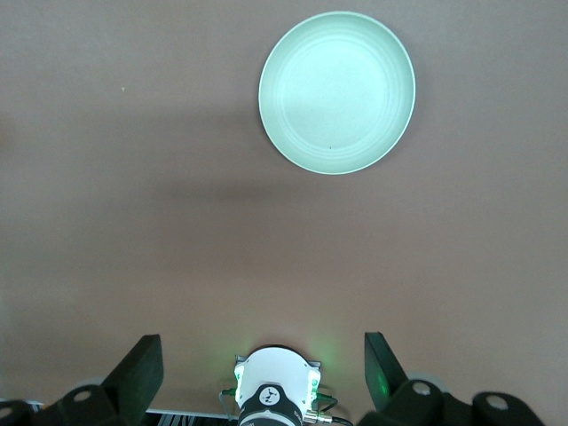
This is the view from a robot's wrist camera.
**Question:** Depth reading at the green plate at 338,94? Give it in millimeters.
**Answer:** 512

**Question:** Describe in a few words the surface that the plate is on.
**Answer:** A plain, flat brownish-grey surface

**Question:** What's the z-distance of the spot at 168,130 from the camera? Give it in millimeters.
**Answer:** 562

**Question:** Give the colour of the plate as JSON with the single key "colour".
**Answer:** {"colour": "pale mint green"}

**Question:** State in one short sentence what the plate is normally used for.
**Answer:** It is normally used for serving or holding food.

